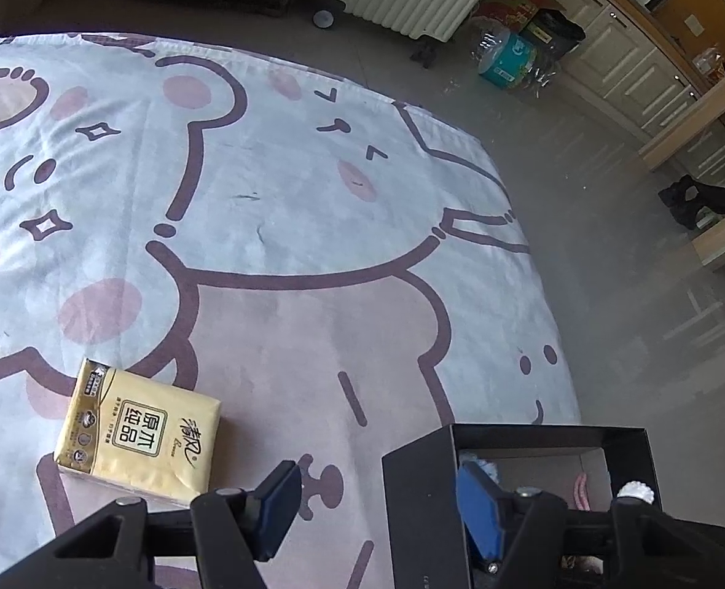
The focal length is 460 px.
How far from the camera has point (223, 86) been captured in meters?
0.384

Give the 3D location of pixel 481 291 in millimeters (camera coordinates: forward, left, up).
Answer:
(387, -102, 4)

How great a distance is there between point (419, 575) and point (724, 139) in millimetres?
2854

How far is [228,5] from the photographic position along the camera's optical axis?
822 millimetres

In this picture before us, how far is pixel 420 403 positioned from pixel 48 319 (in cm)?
23.8

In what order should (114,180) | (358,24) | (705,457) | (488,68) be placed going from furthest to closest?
(488,68), (358,24), (705,457), (114,180)

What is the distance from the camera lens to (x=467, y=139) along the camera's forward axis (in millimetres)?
526

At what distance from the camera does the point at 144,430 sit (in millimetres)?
186

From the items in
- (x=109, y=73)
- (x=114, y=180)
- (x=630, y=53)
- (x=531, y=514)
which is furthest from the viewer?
(x=630, y=53)

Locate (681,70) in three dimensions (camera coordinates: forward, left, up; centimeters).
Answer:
(156.0, -143.1, 111.3)

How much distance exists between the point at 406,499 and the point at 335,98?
0.383 m

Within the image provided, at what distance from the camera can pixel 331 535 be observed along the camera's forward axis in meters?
0.222

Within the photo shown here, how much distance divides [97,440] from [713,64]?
3.293 m

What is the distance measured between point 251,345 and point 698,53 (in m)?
3.144

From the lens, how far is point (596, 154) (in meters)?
1.376

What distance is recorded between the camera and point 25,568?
2.04 inches

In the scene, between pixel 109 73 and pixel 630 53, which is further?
pixel 630 53

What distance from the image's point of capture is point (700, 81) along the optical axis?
157.9 cm

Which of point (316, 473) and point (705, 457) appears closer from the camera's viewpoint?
point (316, 473)

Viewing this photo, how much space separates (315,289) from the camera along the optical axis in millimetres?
307

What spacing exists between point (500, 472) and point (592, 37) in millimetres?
1878

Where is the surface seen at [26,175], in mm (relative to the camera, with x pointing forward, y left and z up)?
(254, 236, 94)
